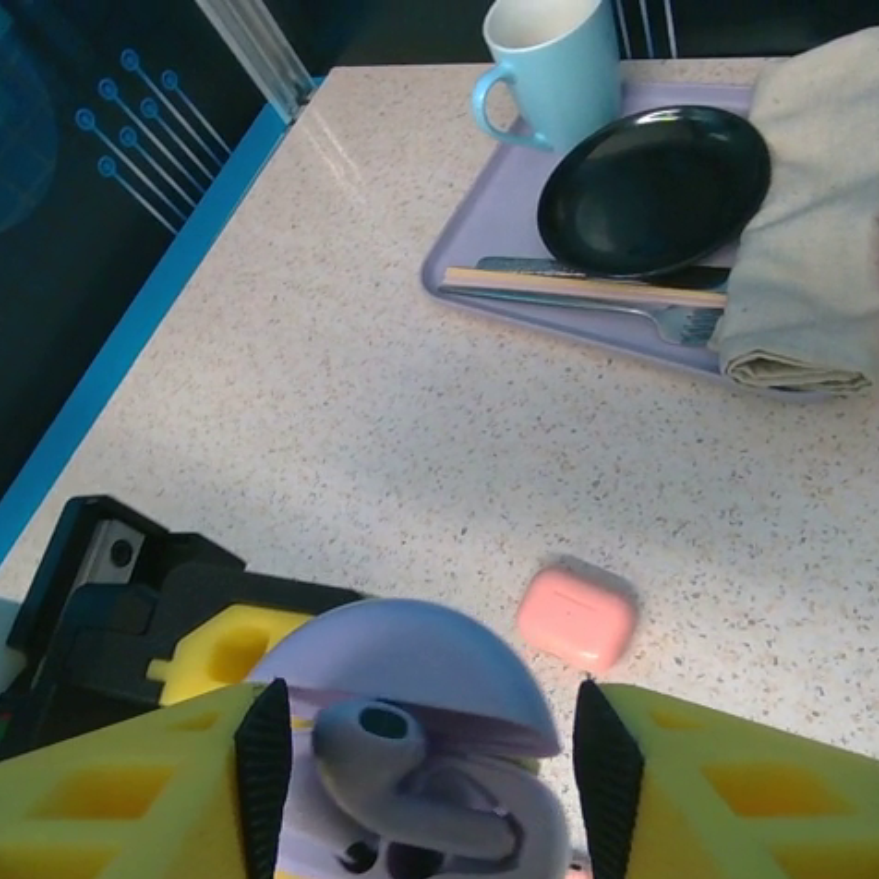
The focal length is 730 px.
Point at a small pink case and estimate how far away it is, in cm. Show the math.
Location: (571, 617)
Edge pixels: (526, 595), (627, 645)
Size in the image = sqrt((627 - 526)^2 + (645 - 595)^2) = 113 px
Physical size ≈ 5.7 cm
Distance = focal length * physical size / size in the image = 730 * 5.7 / 113 = 36.8 cm
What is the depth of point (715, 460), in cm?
40.3
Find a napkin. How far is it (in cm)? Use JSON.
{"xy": [846, 111], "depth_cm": 42.7}
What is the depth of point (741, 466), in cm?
39.5
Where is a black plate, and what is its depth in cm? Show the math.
Location: (665, 183)
Edge pixels: (549, 250), (760, 133)
Size in the image = sqrt((760 - 549)^2 + (250 - 133)^2) = 241 px
Physical size ≈ 15.0 cm
Distance = focal length * physical size / size in the image = 730 * 15.0 / 241 = 45.4 cm
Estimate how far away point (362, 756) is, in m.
0.095
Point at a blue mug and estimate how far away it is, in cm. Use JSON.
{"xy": [554, 47], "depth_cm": 46.0}
